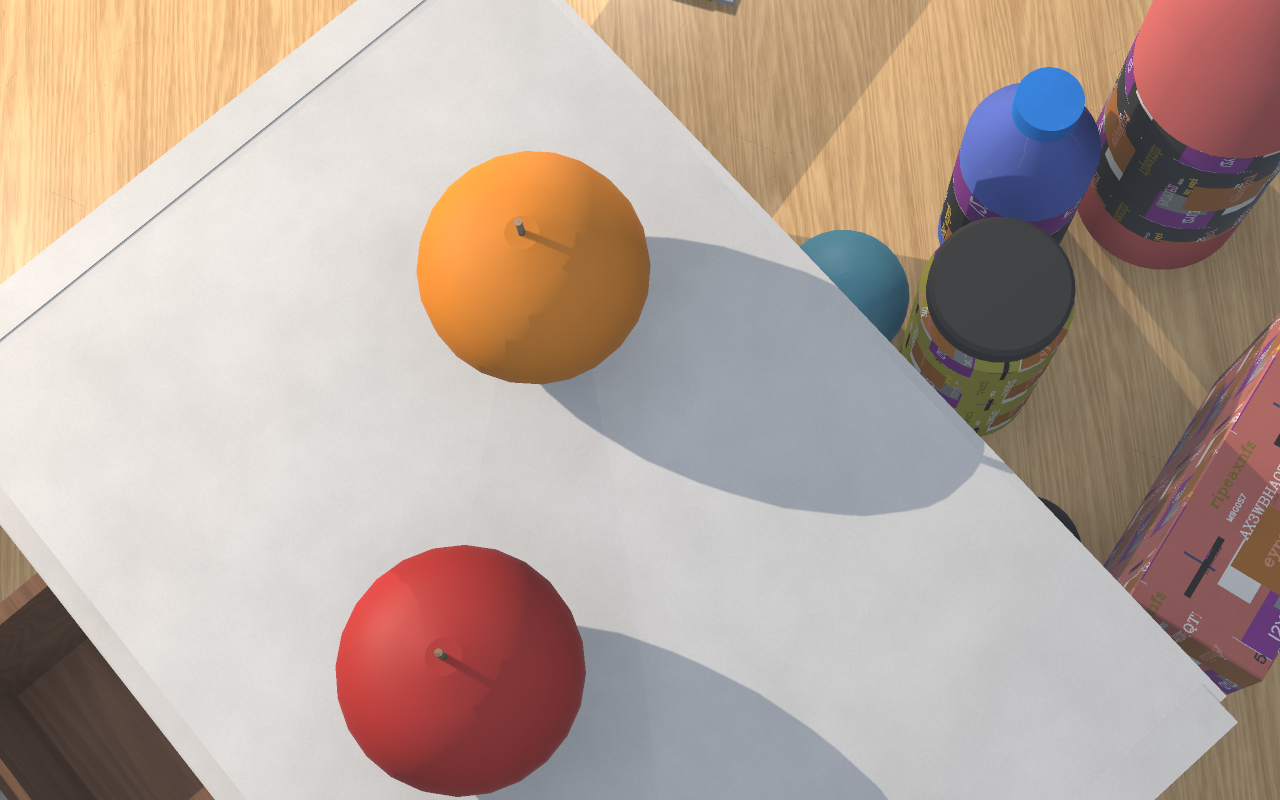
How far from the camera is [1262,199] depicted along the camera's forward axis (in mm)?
981

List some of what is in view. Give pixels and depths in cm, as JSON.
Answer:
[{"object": "jar", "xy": [990, 318], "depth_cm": 81.5}]

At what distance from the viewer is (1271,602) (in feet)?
2.407

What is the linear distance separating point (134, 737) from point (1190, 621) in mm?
507

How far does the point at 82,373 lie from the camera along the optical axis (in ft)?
2.230

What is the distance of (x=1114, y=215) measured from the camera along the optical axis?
3.076ft

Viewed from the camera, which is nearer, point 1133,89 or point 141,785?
point 1133,89

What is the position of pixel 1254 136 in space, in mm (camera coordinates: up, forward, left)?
(113, 800, -262)

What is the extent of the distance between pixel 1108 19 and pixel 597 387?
47.9 centimetres

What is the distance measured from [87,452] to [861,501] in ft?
0.907

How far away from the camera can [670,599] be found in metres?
0.648

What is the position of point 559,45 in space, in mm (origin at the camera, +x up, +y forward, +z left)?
(133, 702, 30)

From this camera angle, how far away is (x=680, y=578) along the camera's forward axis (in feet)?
2.130

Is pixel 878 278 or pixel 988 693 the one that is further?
pixel 878 278

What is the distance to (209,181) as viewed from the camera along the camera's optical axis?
0.696 metres

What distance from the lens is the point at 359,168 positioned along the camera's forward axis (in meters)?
0.694

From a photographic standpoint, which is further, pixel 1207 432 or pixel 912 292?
pixel 912 292

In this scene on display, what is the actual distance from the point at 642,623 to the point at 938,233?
1.334 ft
